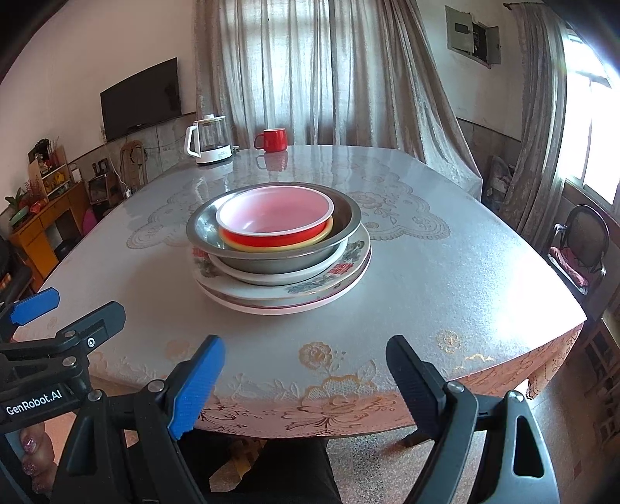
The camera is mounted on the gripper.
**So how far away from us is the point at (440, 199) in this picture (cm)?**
The depth is 45.2 centimetres.

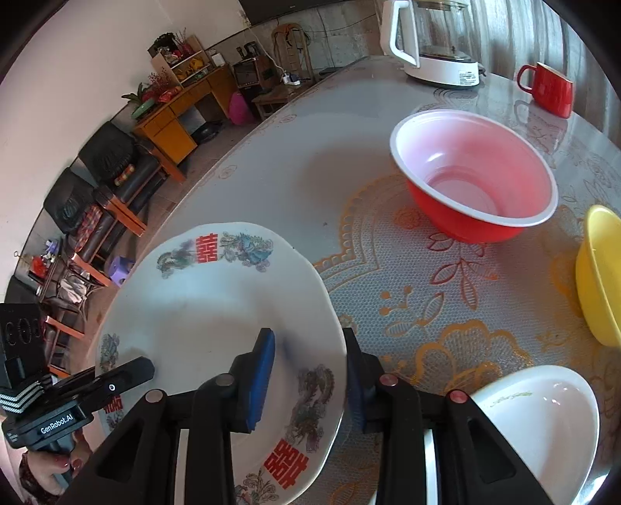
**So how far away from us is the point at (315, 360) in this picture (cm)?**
The depth is 10.3 centimetres.

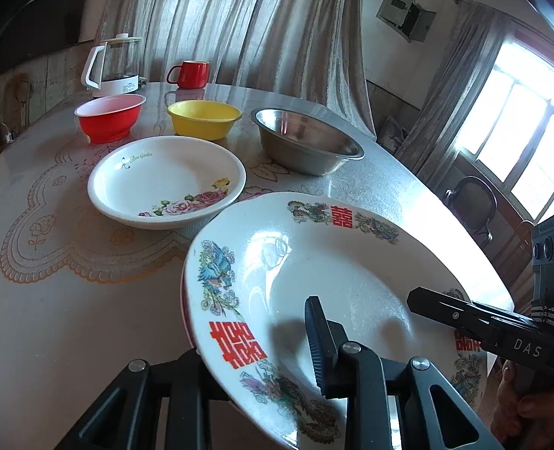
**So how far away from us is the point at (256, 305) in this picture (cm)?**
The depth is 11.6 centimetres.

